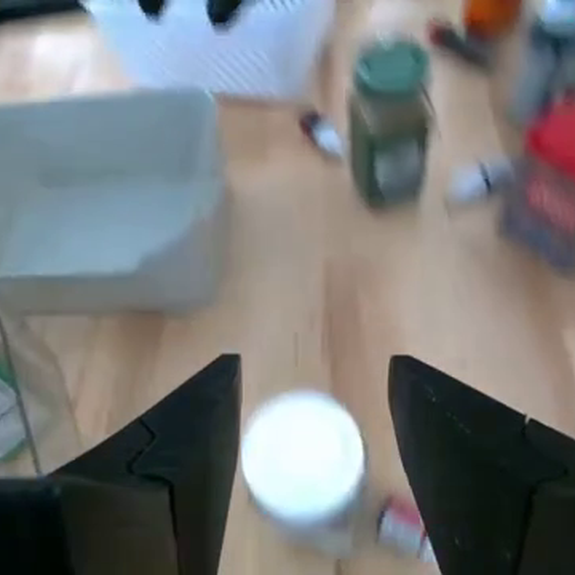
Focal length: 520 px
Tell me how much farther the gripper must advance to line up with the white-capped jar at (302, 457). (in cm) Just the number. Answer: 6
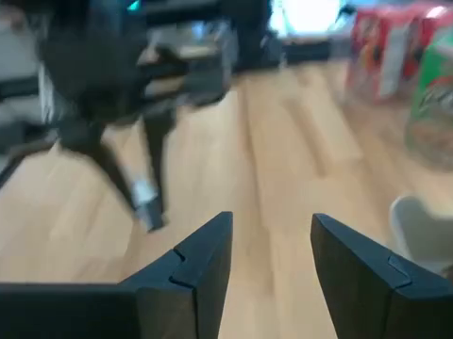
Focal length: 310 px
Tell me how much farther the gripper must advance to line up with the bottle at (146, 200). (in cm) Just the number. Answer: 14
